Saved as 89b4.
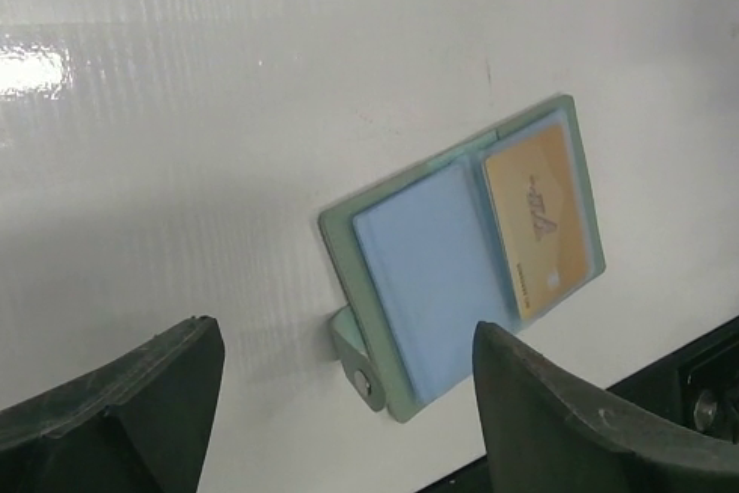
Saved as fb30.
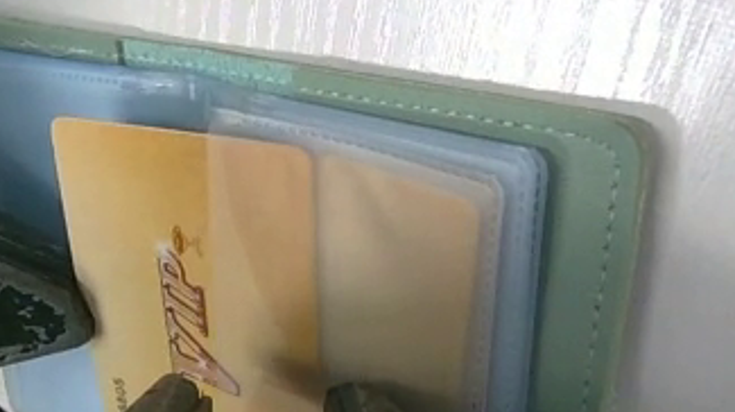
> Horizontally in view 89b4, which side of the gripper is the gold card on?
right
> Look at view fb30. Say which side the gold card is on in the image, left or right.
left
